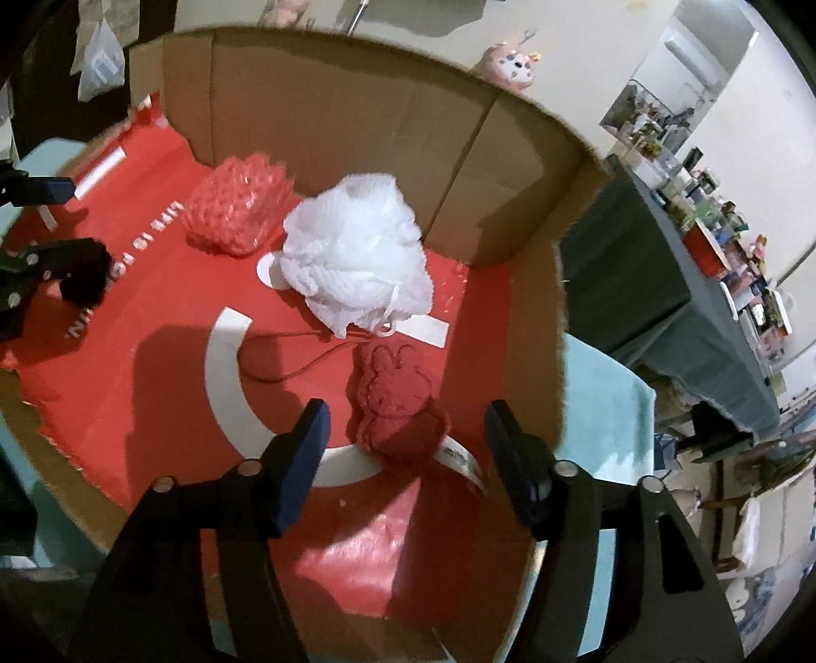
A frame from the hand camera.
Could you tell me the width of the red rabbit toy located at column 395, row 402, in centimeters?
3.9 centimeters
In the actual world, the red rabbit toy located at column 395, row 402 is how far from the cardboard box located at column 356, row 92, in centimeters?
18.5 centimeters
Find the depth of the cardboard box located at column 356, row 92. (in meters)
0.157 meters
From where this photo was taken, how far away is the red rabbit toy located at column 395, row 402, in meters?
0.144 meters
